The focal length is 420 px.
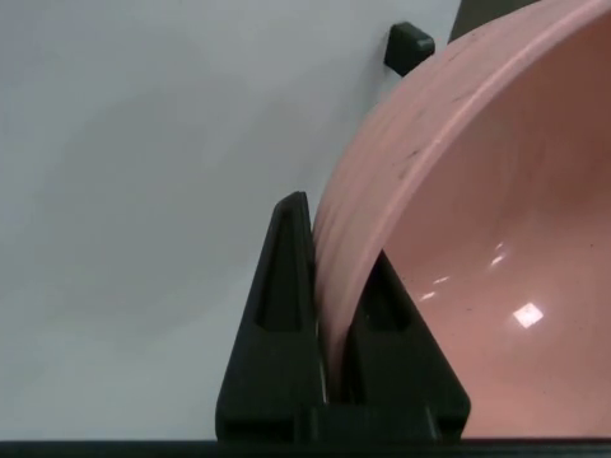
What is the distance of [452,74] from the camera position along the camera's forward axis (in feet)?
0.274

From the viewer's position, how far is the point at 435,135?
0.239 feet

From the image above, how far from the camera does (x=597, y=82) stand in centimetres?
12.3

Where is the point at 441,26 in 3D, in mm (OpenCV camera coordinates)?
(78, -117, 243)

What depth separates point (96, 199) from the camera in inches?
7.84

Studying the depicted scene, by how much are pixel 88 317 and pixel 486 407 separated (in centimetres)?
21.8

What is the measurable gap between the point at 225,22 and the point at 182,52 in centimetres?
2.3

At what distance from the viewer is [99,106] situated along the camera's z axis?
0.173 m

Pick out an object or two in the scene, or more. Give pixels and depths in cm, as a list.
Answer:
- pink bowl (518, 229): 15.9 cm

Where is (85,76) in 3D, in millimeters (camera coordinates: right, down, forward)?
(-89, -61, 163)

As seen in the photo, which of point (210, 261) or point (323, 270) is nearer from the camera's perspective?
point (323, 270)

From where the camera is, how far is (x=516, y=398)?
0.500 ft

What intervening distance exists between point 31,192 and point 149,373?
18.4cm

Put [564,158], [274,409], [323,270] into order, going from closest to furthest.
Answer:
[274,409] < [323,270] < [564,158]

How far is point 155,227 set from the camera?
22.8cm

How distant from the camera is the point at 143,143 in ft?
0.635

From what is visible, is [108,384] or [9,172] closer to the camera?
[9,172]

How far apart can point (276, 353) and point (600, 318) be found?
13.7 cm
